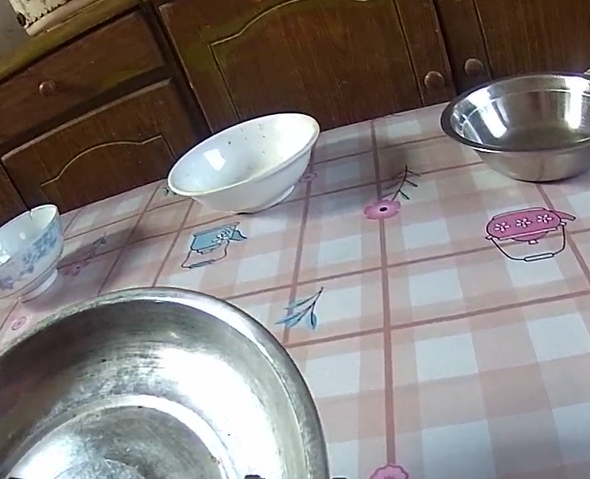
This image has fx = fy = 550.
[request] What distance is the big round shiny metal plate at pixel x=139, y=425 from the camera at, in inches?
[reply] 7.7
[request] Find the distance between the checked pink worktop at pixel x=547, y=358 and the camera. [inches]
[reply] 10.7
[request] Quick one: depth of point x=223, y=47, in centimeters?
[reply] 77.7
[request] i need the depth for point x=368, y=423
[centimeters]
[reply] 27.7
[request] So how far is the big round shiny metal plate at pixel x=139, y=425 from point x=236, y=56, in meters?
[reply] 0.678
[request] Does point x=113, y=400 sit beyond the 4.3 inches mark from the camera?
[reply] yes
